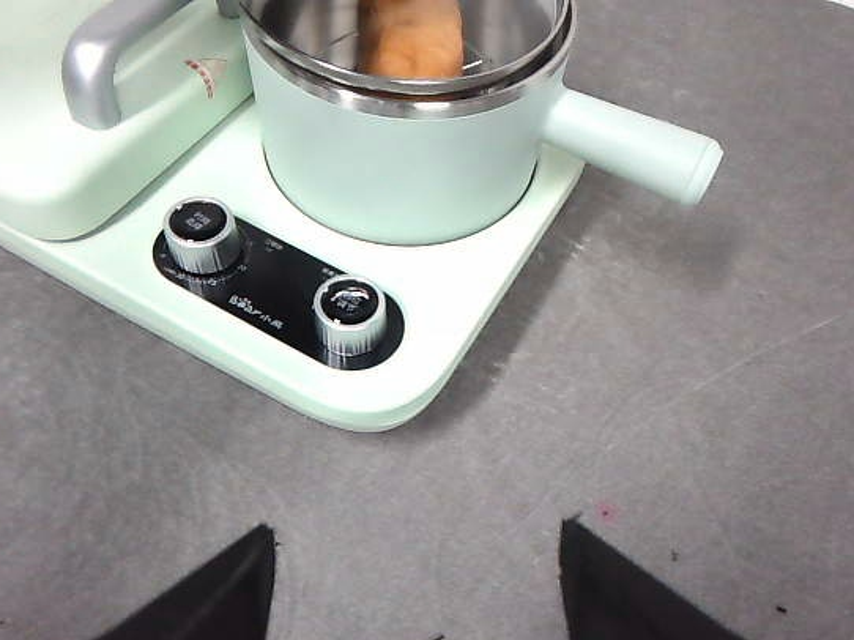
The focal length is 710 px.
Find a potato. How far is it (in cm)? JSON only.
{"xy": [412, 35], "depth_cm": 32.8}
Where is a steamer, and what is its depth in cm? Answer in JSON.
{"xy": [405, 158], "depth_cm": 31.7}
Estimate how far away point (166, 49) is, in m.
0.368
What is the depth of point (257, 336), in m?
0.330
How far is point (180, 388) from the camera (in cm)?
37.6
